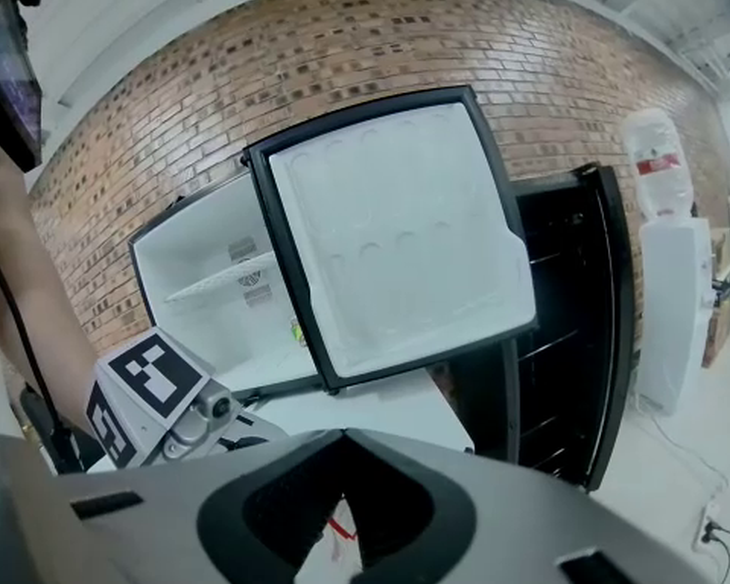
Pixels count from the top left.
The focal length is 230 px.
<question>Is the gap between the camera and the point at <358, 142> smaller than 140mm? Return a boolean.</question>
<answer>false</answer>
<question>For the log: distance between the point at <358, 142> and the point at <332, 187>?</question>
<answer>~89mm</answer>
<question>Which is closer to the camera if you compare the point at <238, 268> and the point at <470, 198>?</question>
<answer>The point at <470, 198> is nearer.</answer>
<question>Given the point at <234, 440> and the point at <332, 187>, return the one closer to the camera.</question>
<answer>That's the point at <234, 440>.</answer>
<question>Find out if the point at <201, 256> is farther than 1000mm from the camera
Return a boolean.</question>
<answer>false</answer>
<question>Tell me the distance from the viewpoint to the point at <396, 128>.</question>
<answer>Depth: 340mm.</answer>
